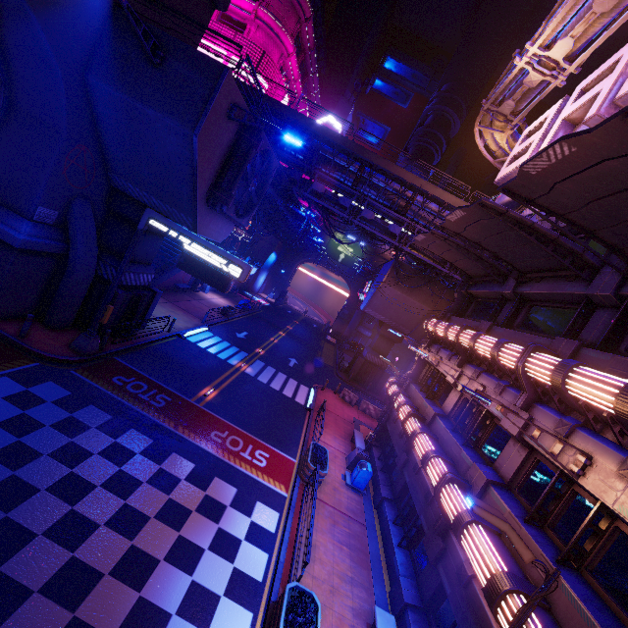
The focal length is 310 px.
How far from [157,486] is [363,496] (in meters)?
9.64

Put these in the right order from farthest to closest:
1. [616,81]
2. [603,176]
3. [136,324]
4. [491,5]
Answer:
[491,5], [136,324], [616,81], [603,176]

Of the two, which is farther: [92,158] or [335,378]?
[335,378]

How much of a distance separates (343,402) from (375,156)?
20470 millimetres

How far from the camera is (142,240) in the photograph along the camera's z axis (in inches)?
663

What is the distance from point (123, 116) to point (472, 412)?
60.2 feet

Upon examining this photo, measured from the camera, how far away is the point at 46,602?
6.37 m

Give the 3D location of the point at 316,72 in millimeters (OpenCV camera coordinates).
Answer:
(389, -38323, 49750)

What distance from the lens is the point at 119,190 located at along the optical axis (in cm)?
1591

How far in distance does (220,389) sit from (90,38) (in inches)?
640

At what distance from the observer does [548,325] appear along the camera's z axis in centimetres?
1155

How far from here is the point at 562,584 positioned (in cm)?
618

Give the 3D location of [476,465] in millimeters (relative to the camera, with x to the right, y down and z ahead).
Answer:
(5140, 4798, 9938)

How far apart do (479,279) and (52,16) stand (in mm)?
20254

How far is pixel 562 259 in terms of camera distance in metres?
10.3

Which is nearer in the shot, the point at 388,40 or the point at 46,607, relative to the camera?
the point at 46,607

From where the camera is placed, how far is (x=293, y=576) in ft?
29.8

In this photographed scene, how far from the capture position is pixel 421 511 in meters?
11.6

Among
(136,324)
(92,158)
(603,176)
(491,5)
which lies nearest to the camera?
(603,176)

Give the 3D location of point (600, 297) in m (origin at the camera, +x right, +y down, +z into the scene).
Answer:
(8.24, -0.47, 9.05)

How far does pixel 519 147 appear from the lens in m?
17.3

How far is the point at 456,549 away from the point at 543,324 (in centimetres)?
830

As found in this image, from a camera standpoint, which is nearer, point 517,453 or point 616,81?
point 517,453
